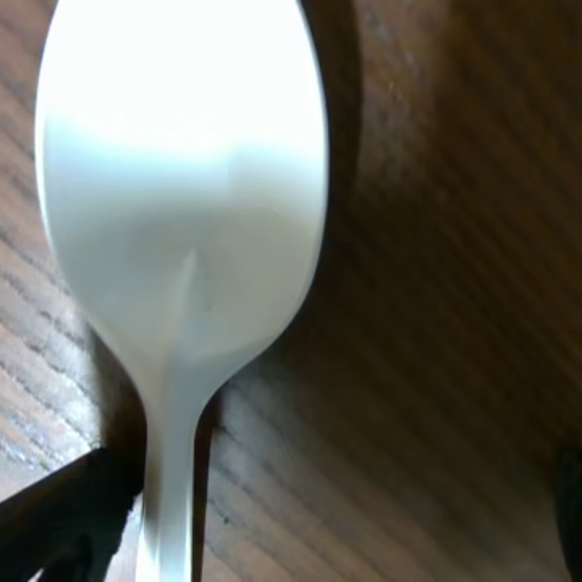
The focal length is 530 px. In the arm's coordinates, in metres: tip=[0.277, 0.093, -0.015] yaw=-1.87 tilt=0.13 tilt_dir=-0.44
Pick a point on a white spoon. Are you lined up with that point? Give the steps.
White spoon: pixel (181, 126)
Spot straight below the gripper: (329, 468)
Error right in the image ≈ -0.020 m
Error up in the image ≈ 0.061 m
Image right, in the arm's axes = (cos(yaw), sin(yaw)) = (cos(-1.87), sin(-1.87)) = (-0.295, -0.956)
Image up, in the arm's axes = (-sin(yaw), cos(yaw)) = (0.956, -0.295)
Move = error right · image right + error up · image up = -0.020 · (-0.295, -0.956) + 0.061 · (0.956, -0.295) = (0.064, 0.001) m
Target = tip + move = (0.277, 0.093) + (0.064, 0.001) = (0.341, 0.094) m
Length of the move = √(0.064² + 0.001²) = 0.064 m
Lined up (within 0.02 m)? 0.064 ≥ 0.02, so no
